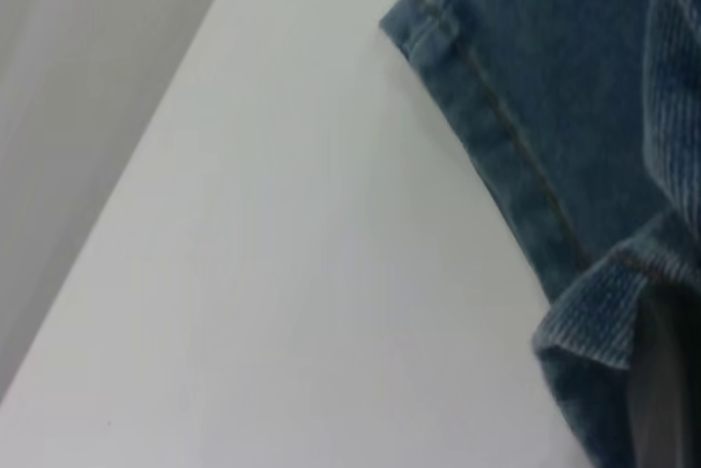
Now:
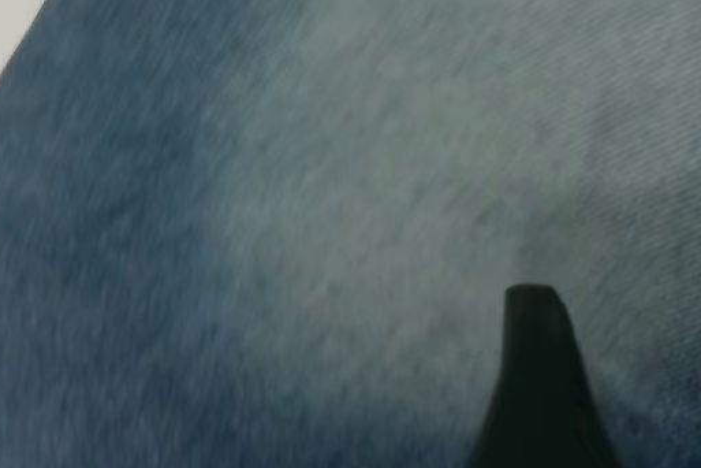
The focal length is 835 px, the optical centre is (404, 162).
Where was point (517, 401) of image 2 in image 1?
on the gripper
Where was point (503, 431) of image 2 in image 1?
on the gripper
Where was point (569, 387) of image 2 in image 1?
on the gripper
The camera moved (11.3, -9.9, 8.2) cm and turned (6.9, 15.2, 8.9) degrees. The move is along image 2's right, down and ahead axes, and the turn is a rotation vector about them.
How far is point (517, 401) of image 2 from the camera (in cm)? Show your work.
Match in image 1: it moves with the camera, so can't triangulate
Depth by eye ≈ 9.3 cm
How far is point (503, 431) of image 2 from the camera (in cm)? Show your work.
Match in image 1: it moves with the camera, so can't triangulate
Depth by eye ≈ 8.7 cm
